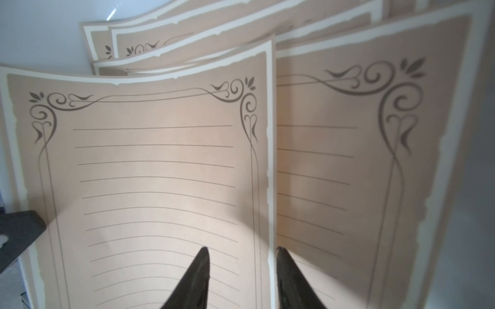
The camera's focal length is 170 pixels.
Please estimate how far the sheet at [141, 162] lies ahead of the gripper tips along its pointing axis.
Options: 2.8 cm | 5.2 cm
5.2 cm
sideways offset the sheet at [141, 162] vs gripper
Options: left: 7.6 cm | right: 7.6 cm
left: 7.6 cm
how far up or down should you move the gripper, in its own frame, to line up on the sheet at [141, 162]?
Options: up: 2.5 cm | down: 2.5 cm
up: 2.5 cm
